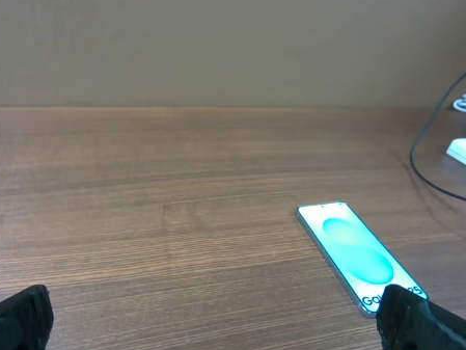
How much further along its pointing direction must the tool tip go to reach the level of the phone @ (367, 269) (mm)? Roughly 187 millimetres.
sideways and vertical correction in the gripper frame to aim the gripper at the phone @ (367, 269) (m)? Right 0.147 metres, down 0.148 metres.
